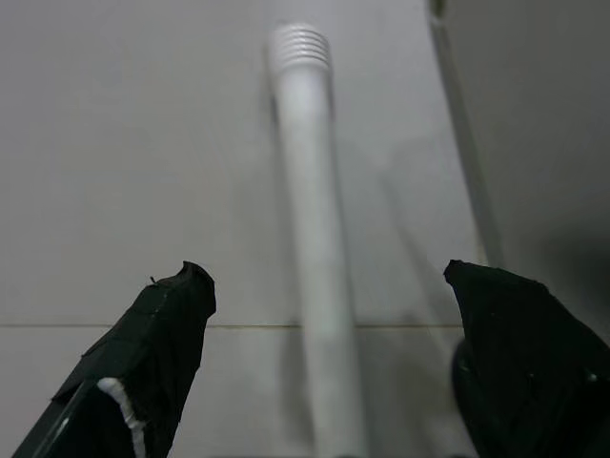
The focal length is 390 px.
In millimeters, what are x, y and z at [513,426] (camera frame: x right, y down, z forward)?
(38, 36, 71)

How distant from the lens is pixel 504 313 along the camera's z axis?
0.257 ft

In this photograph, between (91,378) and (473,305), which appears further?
(473,305)

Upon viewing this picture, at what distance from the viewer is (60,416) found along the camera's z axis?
5.6cm

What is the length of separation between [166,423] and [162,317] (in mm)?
19

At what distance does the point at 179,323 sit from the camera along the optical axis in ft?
0.261

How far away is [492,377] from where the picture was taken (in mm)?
79

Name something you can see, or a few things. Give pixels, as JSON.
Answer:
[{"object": "white table leg", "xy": [311, 218]}]

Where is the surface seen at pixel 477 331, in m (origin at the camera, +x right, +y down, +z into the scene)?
(0.038, 0.023, 0.087)

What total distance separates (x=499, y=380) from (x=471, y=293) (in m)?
0.021

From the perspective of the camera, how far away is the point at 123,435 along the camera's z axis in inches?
2.42

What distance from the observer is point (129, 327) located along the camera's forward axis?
6.9 centimetres

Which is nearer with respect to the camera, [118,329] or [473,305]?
[118,329]

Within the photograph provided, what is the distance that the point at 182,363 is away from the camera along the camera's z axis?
3.17 inches

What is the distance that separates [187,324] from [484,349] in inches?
2.52

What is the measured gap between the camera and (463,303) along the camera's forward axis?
9.5 cm

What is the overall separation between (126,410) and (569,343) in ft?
0.235
